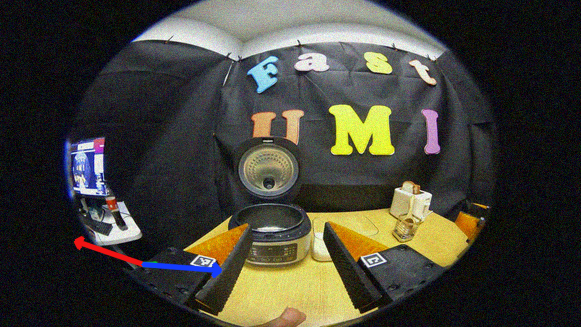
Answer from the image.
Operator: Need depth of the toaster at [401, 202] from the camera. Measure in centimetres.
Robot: 49.4 centimetres
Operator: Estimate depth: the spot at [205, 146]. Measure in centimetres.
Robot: 80.6 centimetres
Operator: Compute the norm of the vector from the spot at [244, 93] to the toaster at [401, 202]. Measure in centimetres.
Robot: 118.3 centimetres
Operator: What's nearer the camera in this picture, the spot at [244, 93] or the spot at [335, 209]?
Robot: The spot at [335, 209]
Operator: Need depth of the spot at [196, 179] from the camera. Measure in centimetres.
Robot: 75.2 centimetres
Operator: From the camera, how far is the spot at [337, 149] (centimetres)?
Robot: 68.9 centimetres
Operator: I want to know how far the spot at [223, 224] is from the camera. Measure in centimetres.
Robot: 52.9 centimetres
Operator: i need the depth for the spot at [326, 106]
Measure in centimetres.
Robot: 68.7 centimetres
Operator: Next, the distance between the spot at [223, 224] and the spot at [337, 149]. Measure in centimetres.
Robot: 67.1 centimetres
